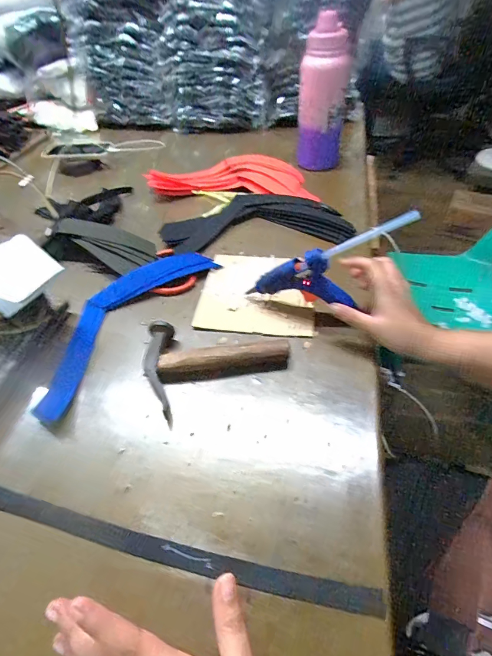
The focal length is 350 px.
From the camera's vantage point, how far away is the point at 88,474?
13.30 inches

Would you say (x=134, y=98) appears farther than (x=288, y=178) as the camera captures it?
Yes

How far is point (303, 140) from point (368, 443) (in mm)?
704

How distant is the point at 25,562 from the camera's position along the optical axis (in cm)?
29.7

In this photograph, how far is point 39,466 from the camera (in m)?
0.343

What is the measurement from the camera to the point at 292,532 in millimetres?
303

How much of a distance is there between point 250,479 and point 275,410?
0.254 ft

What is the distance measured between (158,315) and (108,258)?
0.132 meters

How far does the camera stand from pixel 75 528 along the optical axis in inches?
12.19

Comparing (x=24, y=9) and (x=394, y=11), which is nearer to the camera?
(x=24, y=9)

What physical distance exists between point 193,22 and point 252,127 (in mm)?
249

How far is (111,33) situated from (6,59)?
0.294 meters

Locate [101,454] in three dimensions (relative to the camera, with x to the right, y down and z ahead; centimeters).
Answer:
(-14.5, 12.6, 35.1)

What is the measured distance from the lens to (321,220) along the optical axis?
605 mm

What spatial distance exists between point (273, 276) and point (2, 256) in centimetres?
30.7

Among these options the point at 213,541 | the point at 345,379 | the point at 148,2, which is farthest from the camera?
the point at 148,2

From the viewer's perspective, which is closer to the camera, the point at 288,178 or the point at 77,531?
the point at 77,531

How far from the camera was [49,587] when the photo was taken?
0.284 m

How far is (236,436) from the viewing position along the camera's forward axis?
1.183 ft

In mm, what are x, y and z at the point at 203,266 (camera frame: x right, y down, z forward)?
(-65, -93, 535)

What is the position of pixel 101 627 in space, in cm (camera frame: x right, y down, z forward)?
(-7.9, 16.5, 19.3)

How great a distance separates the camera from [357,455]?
0.344 metres

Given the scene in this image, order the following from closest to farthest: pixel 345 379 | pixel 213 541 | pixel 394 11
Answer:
1. pixel 213 541
2. pixel 345 379
3. pixel 394 11
